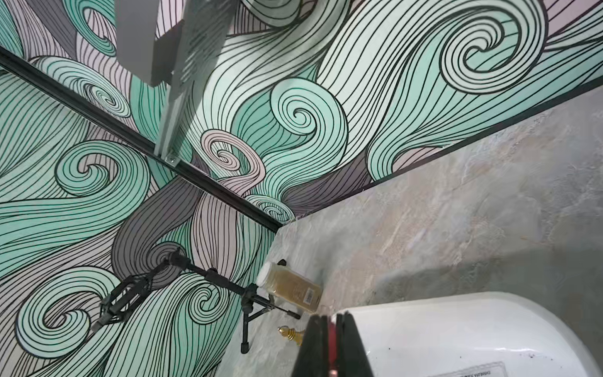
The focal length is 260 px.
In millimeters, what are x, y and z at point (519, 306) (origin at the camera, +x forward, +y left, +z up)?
(150, -135, -68)

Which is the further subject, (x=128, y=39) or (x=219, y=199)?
(x=219, y=199)

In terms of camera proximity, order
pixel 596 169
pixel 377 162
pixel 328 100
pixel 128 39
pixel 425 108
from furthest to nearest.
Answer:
1. pixel 377 162
2. pixel 328 100
3. pixel 425 108
4. pixel 128 39
5. pixel 596 169

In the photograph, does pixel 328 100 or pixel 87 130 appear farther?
pixel 87 130

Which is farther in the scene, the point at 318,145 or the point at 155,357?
the point at 155,357

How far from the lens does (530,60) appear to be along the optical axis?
26.9 cm

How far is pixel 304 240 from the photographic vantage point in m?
0.61

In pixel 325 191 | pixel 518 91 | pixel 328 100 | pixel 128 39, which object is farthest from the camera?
pixel 325 191

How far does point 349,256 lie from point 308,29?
0.32m

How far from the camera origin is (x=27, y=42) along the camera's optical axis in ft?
2.00

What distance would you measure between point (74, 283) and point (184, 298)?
22.9cm

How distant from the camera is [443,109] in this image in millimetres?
355

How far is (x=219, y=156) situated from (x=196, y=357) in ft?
1.56

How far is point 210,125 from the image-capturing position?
0.60 metres

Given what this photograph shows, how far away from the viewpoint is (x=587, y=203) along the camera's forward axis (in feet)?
0.62

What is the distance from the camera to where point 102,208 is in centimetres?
69.8

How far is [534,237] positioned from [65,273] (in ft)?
2.80

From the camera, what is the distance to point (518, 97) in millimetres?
299

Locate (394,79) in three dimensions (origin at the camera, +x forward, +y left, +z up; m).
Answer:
(0.353, -0.134, 0.145)

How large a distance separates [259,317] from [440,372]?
0.44m

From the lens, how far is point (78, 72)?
0.63 meters

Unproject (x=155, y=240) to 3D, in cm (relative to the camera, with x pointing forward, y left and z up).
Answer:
(72.8, 37.8, -12.6)

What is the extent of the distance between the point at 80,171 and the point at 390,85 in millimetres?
755
